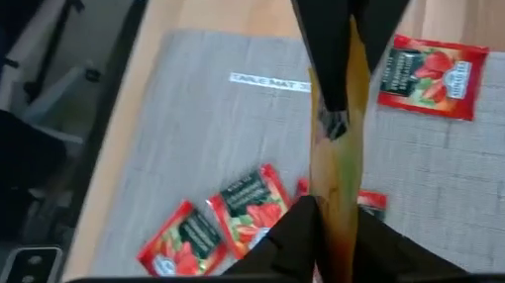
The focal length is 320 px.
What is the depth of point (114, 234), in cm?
32.1
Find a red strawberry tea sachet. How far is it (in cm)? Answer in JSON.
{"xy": [431, 79], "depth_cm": 26.6}
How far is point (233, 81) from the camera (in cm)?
32.3
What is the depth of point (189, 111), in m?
0.330
